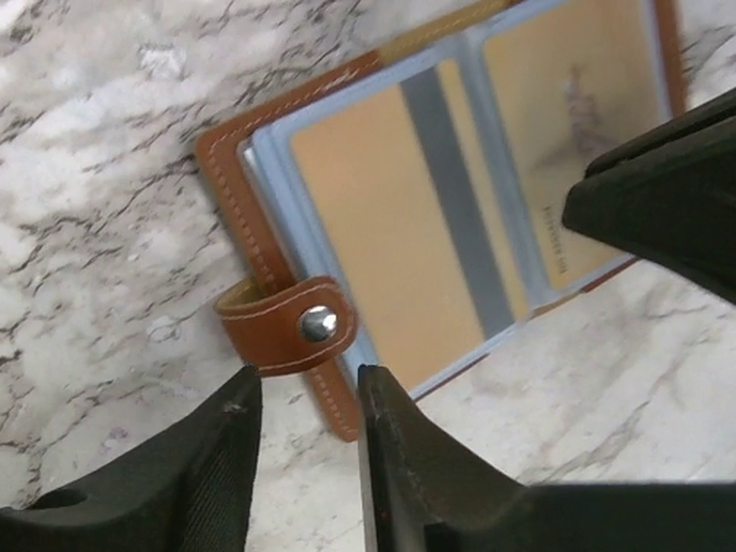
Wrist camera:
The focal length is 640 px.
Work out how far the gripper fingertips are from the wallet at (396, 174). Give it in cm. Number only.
6.5

